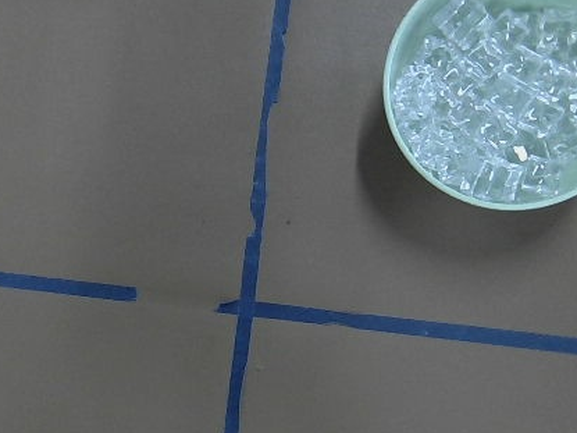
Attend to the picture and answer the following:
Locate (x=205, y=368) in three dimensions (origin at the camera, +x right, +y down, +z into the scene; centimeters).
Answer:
(-5.3, 9.7, 40.3)

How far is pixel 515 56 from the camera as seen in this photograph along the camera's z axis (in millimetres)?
377

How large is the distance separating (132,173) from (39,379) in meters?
0.149

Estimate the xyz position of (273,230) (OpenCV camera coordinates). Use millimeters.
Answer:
(-10, 9, 410)

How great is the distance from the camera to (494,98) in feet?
1.232

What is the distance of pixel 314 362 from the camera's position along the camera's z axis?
40.1 centimetres

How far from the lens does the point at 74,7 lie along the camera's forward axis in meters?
0.430

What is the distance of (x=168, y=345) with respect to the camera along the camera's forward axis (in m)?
0.406

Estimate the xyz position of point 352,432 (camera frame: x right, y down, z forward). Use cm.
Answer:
(4.0, 13.4, 39.6)

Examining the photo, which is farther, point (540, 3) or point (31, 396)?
point (31, 396)

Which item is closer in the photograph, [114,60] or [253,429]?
[253,429]

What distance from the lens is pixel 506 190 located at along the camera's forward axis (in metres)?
0.369

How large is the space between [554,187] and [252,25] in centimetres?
20.8

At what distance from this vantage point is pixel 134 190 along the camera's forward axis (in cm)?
41.7

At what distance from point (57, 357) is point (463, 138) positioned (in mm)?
286

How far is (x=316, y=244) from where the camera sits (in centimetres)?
40.7

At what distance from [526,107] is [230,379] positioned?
238 mm

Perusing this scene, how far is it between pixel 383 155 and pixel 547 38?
11.0 cm

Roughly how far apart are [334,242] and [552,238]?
132 mm

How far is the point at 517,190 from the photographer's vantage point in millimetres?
368
